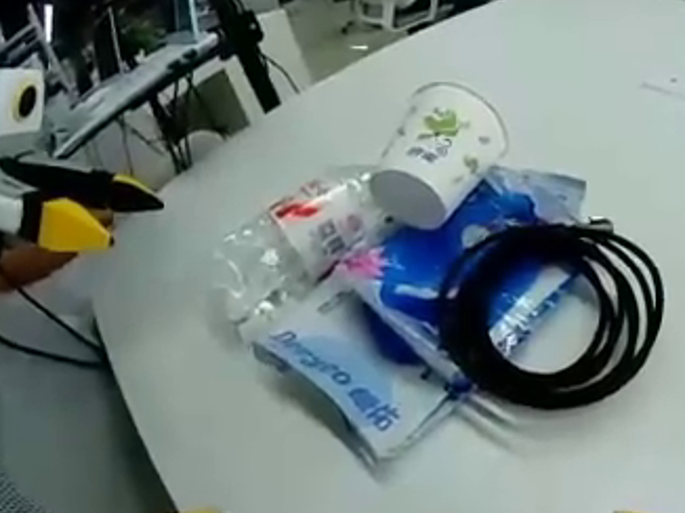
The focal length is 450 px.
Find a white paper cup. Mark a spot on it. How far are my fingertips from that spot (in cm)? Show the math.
Where the fingertips would meet: at (440, 503), depth: about 12.8 cm
White paper cup: at (448, 144), depth: about 24.4 cm
Ahead = object depth - fingertip depth = 24.4 - 12.8 = 11.6 cm
Right of the fingertips: about 1.5 cm
Down from the fingertips: about -15.9 cm
Straight-line distance = sqrt(ahead^2 + right^2 + down^2) = sqrt(11.6^2 + 1.5^2 + (-15.9)^2) = 19.7 cm
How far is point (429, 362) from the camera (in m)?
0.218
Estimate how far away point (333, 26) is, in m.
3.854
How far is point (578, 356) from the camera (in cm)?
21.7
